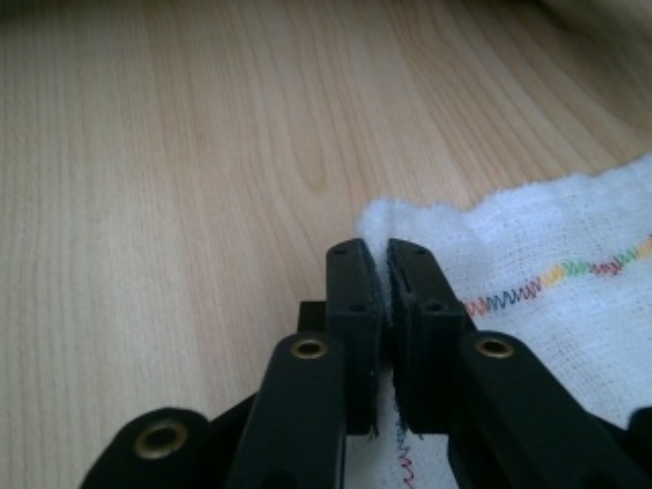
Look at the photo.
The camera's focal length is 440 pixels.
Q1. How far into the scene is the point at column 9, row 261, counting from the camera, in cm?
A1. It's 12.4 centimeters away.

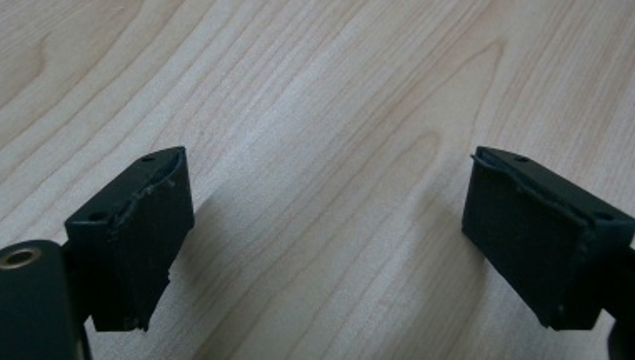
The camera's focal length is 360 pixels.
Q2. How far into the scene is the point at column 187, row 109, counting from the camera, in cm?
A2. It's 11.6 centimeters away.

